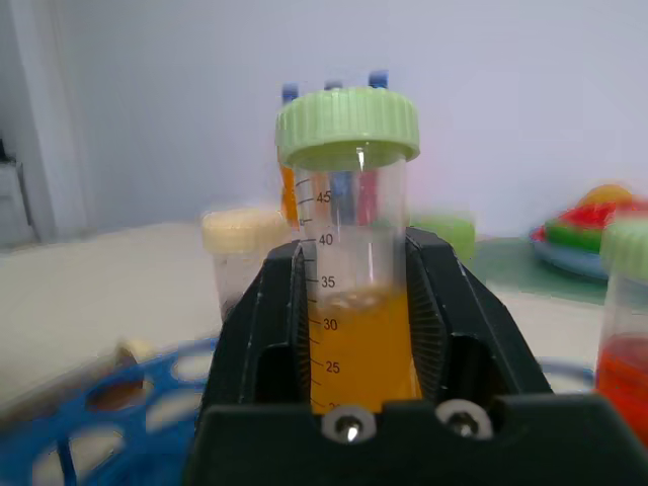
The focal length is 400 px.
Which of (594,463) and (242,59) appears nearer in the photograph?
(594,463)

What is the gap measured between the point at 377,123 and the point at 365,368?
0.175ft

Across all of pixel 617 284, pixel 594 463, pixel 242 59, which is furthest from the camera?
pixel 242 59

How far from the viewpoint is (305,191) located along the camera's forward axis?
0.294 feet

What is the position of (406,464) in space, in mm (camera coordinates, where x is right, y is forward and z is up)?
(11, 49, -28)

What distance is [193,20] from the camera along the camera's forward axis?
86.8 centimetres

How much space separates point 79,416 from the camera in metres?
0.142

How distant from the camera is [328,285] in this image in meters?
0.090

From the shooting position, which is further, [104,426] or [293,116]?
[104,426]

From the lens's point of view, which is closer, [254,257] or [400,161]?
[400,161]

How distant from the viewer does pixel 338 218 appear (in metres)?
0.085

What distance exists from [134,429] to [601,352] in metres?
0.167

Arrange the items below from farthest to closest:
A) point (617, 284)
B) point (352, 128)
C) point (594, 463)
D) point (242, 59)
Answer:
point (242, 59)
point (617, 284)
point (352, 128)
point (594, 463)

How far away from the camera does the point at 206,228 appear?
15.5 centimetres

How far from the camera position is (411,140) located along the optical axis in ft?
0.279

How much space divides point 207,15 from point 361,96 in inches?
36.35

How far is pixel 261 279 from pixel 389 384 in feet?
0.127

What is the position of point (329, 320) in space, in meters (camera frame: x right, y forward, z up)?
(0.003, 0.091, -0.018)

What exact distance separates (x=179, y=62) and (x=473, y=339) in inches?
40.14

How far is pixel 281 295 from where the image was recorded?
0.076m

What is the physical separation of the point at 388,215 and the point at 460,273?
1.9 centimetres

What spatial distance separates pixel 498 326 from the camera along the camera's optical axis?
6.5cm

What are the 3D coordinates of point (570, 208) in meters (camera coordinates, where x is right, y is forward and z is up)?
(0.345, 0.543, 0.046)
